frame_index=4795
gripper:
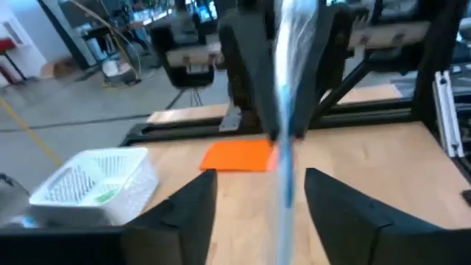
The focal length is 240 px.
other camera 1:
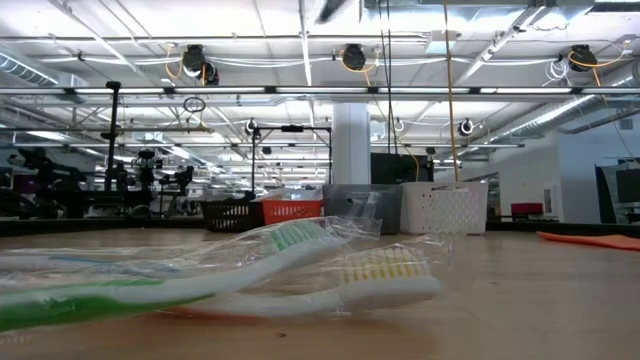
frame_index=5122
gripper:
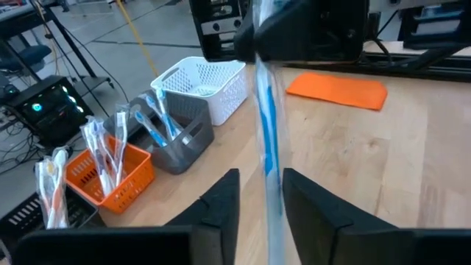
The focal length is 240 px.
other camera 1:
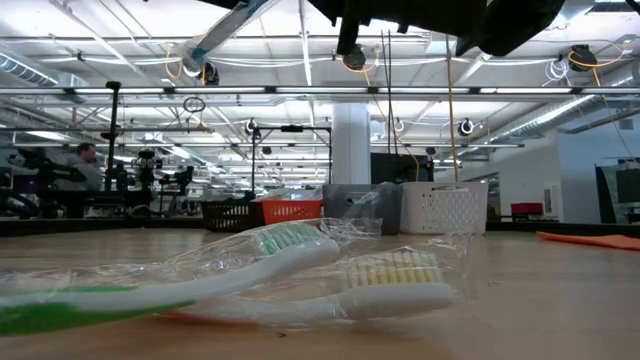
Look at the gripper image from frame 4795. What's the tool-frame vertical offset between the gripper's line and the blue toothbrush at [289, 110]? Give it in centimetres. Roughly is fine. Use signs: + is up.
3

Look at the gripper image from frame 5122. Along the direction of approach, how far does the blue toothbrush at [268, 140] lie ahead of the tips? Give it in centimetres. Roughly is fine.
1

